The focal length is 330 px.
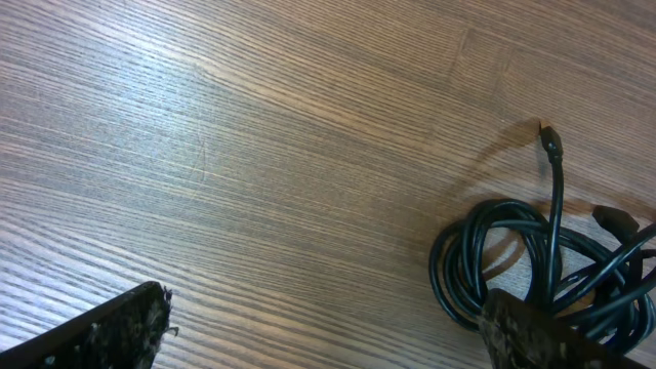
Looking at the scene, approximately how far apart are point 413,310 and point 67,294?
0.232 meters

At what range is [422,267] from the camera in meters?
0.238

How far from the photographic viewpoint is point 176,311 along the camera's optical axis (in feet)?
0.723

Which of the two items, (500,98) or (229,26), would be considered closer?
(229,26)

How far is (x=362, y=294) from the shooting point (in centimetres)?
23.4

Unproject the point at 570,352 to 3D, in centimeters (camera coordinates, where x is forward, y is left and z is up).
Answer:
(6.3, -4.7, -3.2)

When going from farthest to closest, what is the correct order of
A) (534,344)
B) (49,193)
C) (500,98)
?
(500,98)
(49,193)
(534,344)

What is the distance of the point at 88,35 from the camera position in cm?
20.5

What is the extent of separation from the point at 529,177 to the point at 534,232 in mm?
42

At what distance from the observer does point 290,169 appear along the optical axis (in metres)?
0.224

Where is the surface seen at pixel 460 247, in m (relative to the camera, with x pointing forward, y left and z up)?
(0.226, -0.090, -0.042)

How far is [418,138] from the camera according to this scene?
0.233 meters

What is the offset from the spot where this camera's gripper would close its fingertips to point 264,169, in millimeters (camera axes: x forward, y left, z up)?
(127, 41, 44)

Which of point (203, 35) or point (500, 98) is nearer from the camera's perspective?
point (203, 35)

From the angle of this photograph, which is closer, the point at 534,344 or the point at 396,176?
the point at 534,344

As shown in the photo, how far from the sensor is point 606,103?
0.816 feet

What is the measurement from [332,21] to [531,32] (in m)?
0.146

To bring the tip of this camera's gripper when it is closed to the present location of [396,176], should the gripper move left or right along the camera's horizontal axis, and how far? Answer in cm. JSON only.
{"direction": "right", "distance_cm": 4.8}

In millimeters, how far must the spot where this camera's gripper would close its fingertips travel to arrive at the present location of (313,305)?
145

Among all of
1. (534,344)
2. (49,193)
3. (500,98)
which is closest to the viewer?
(534,344)

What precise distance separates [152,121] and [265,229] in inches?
3.97

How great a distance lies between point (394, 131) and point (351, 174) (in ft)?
0.139

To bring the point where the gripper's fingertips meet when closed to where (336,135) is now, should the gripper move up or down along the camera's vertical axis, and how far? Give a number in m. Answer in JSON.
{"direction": "up", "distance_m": 0.067}

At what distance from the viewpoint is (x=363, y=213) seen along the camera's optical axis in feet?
0.759

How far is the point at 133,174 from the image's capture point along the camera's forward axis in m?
0.212

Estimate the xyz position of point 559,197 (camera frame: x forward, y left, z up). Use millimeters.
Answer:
(219, -153, -8)

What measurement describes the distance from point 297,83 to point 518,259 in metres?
0.206
